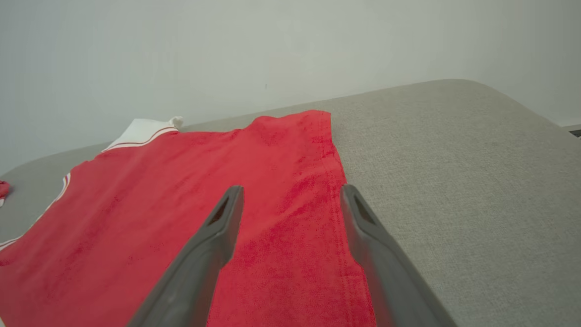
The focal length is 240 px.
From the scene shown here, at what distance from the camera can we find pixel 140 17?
0.504m

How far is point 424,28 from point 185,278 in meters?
0.645

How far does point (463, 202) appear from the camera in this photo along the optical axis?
225 millimetres

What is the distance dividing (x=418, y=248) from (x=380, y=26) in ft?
1.620

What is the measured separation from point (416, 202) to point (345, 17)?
44.3cm

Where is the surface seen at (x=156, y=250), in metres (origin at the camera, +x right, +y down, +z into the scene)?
(-0.131, 0.086, 0.241)

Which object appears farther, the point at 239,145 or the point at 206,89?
the point at 206,89

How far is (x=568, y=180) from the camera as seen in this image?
0.226 m

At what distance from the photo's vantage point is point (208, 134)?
1.269ft

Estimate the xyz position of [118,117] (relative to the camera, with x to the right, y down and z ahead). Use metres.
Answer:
(-0.447, -0.119, 0.642)

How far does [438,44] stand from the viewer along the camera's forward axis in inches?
21.15

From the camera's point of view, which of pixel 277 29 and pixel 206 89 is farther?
pixel 206 89

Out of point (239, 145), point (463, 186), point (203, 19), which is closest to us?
point (463, 186)

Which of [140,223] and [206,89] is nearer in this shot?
[140,223]

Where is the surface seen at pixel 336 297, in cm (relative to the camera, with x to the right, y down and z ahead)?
(3.5, 10.3, 18.3)

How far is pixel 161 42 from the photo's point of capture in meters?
0.535

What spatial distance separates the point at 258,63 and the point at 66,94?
48.4 cm

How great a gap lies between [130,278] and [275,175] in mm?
171

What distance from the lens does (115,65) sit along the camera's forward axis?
0.562m

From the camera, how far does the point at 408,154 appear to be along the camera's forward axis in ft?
0.937

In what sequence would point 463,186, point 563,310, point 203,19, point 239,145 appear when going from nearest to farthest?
point 563,310 < point 463,186 < point 239,145 < point 203,19

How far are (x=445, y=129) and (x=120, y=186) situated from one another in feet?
1.418

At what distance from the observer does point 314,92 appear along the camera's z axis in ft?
1.997
